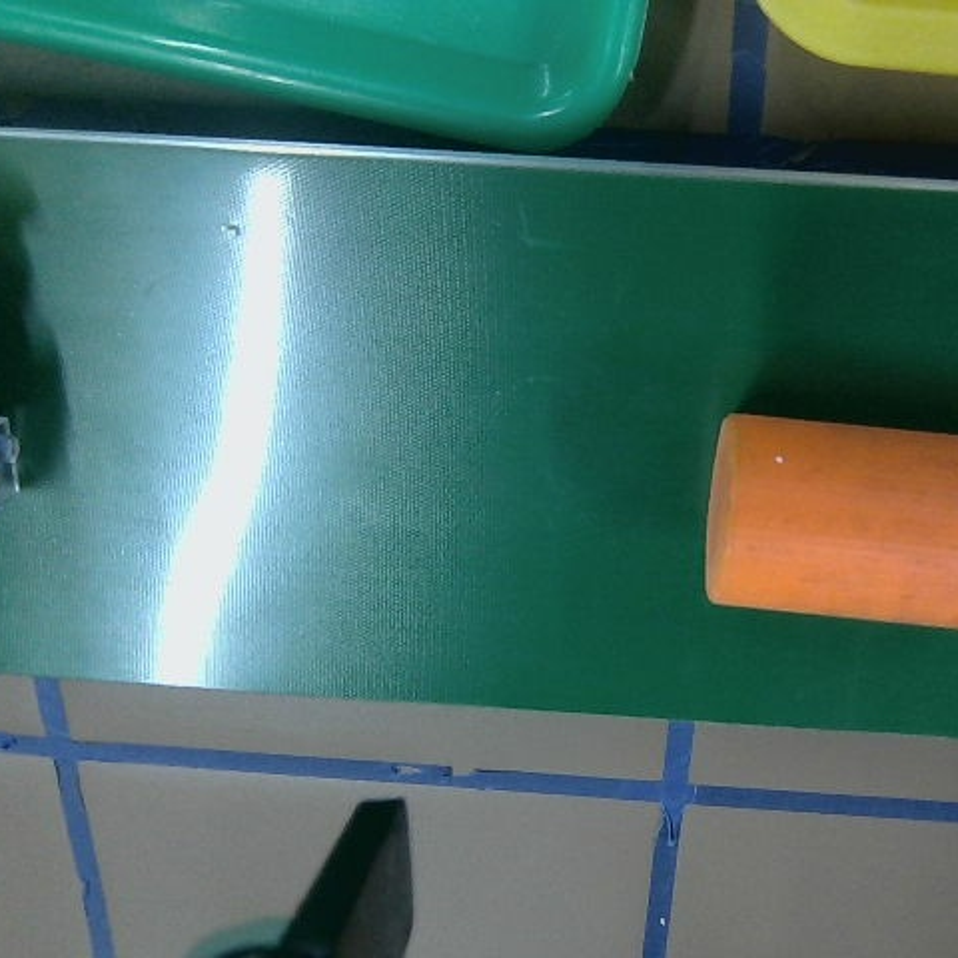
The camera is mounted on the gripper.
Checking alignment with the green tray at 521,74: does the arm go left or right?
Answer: Left!
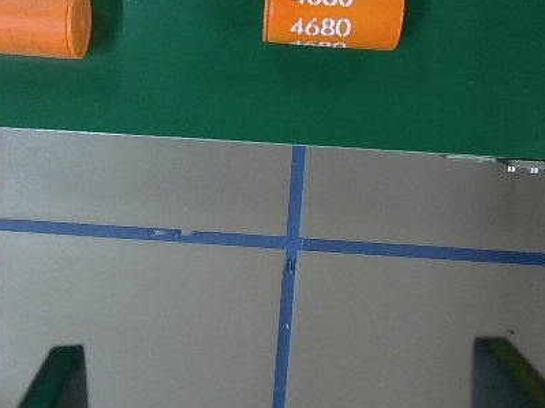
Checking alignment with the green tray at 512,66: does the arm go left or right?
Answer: Right!
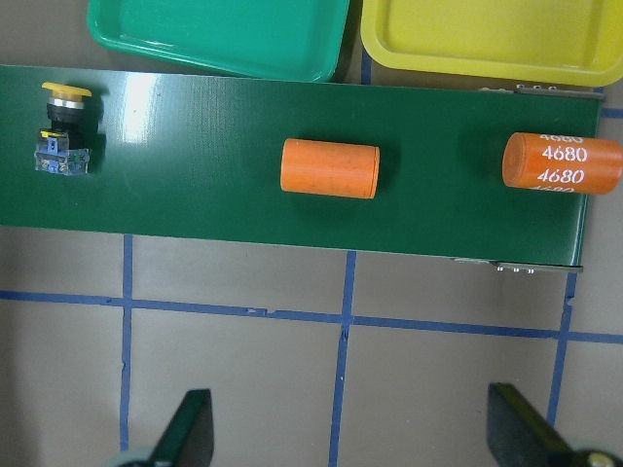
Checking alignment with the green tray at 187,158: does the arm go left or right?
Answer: Left!
